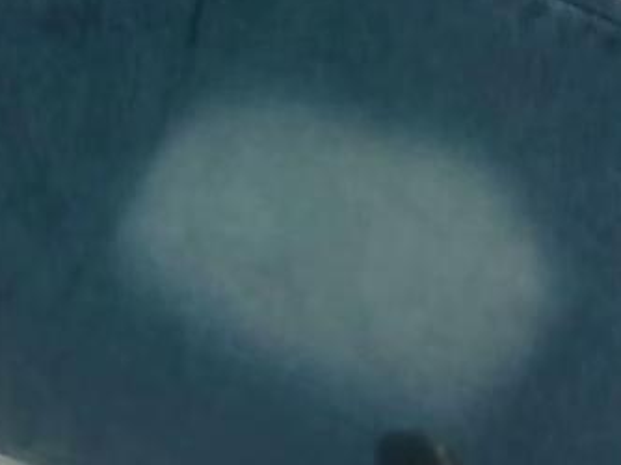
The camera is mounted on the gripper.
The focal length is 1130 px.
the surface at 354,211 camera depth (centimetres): 42.4
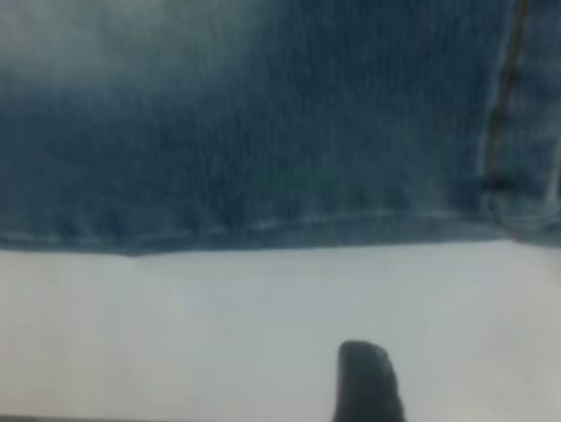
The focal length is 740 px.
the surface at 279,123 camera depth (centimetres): 22.9
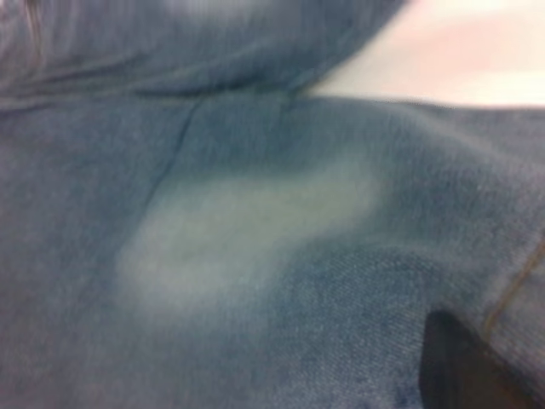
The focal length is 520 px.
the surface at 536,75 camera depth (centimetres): 29.5
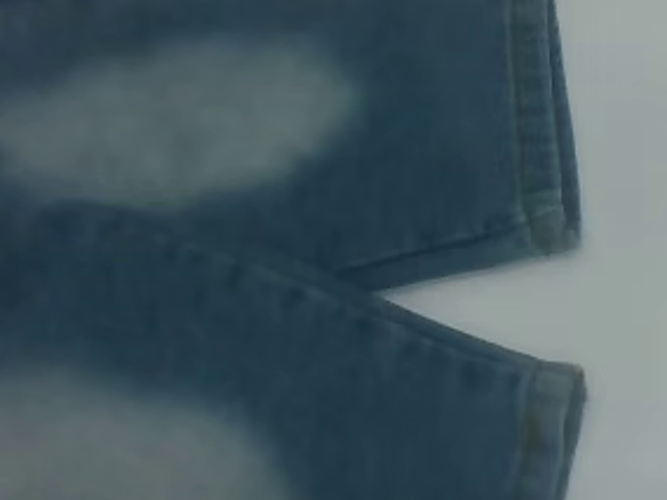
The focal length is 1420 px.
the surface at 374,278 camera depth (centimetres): 57.5
